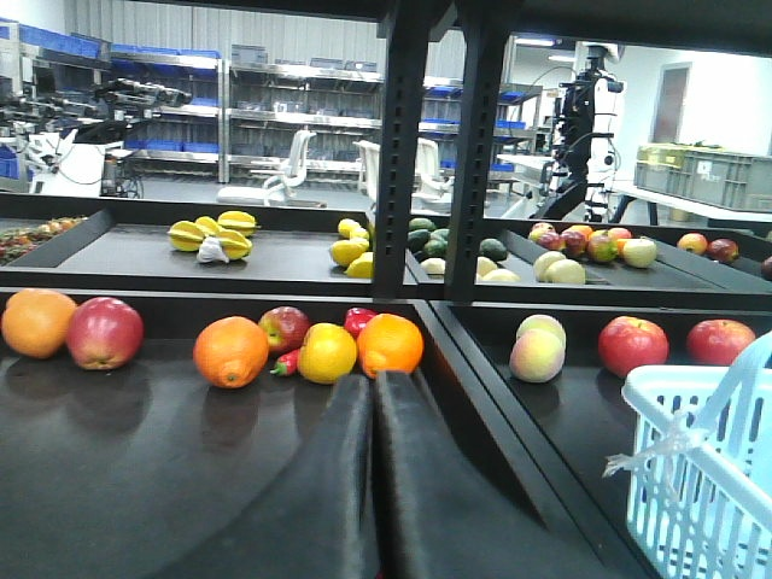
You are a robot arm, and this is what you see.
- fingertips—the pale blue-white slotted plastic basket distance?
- 16.3 in
